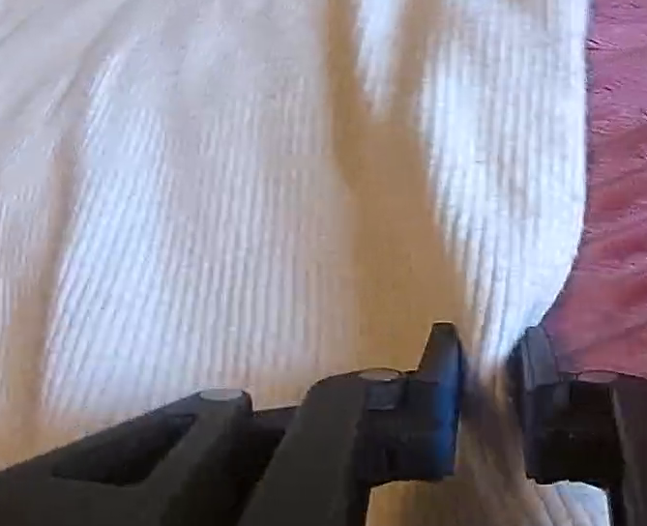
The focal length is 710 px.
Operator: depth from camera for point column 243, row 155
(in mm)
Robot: 218 millimetres
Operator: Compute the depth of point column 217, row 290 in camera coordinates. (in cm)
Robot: 19.9 centimetres
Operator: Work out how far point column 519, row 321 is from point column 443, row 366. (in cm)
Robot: 3.7 centimetres
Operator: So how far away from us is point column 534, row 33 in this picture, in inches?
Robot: 7.4 inches
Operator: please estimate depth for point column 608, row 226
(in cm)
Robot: 16.6 centimetres
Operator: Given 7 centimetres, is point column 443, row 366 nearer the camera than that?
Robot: No
